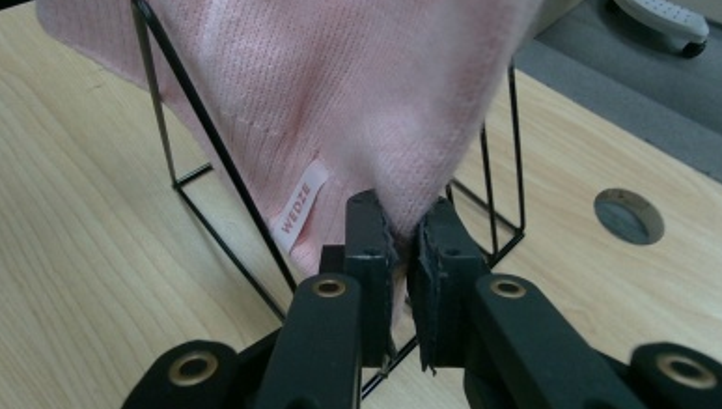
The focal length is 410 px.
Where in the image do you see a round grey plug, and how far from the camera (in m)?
(627,217), 0.303 m

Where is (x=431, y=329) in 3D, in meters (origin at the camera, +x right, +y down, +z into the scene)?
(0.014, 0.025, 0.080)

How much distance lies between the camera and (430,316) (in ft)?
0.261

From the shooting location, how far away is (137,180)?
290 mm

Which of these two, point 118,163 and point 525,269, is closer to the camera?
point 525,269

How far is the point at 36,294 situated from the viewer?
0.788 feet

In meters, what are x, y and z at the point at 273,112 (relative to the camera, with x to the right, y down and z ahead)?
(-0.032, -0.033, 0.145)

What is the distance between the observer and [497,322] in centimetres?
6.1

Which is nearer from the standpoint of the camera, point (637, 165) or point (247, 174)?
point (247, 174)

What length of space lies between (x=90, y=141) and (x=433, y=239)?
1.056 feet

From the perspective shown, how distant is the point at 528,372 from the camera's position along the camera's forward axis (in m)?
0.051

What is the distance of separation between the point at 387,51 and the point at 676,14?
178.3 centimetres

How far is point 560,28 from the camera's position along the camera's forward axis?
1.481 m

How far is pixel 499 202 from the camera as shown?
0.295m

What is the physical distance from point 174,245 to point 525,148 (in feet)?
0.891

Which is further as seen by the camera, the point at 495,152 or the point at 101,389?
the point at 495,152

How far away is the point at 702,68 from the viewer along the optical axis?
4.531ft

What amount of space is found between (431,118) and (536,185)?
0.804 feet
